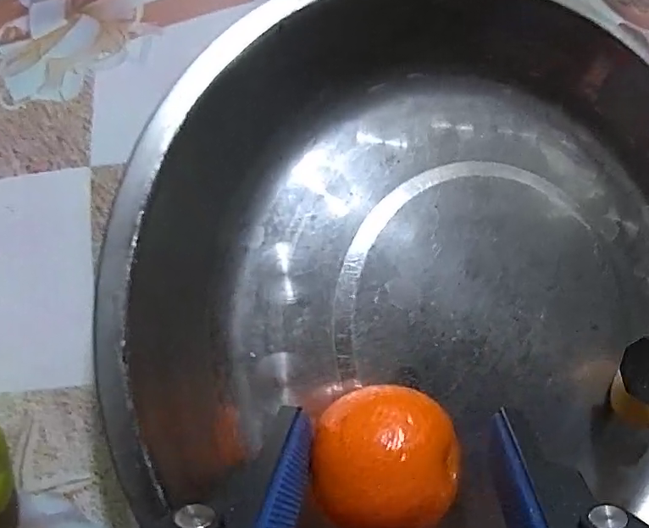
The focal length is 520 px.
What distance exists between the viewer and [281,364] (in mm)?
141

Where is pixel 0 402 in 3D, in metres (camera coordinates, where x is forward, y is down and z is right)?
(0.122, 0.037, -0.092)

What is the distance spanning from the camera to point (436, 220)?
0.162 metres

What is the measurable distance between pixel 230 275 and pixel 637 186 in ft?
0.531

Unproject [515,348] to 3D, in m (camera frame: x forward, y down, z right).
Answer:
(0.159, 0.027, 0.061)

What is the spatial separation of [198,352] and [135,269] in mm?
30

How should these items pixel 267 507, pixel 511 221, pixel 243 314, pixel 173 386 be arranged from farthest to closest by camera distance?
pixel 511 221, pixel 243 314, pixel 173 386, pixel 267 507

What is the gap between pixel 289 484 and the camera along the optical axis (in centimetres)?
9.6

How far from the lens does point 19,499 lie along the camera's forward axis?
0.117 meters

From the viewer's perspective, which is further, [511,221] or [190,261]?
[511,221]

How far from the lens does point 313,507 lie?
0.133m

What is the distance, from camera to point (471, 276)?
6.32 inches

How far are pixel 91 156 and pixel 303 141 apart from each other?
0.064 m

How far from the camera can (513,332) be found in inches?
6.29

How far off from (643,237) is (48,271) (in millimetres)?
212

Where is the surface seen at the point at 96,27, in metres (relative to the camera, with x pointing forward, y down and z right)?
(0.149, -0.078, -0.078)

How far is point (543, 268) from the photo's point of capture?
6.61 inches

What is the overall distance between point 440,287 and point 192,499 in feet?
0.312

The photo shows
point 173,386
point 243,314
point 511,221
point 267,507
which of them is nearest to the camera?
point 267,507

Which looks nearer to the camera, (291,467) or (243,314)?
(291,467)

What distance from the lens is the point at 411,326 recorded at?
153 millimetres

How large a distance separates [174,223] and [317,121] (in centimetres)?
5.8

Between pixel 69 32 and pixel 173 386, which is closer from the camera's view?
pixel 173 386
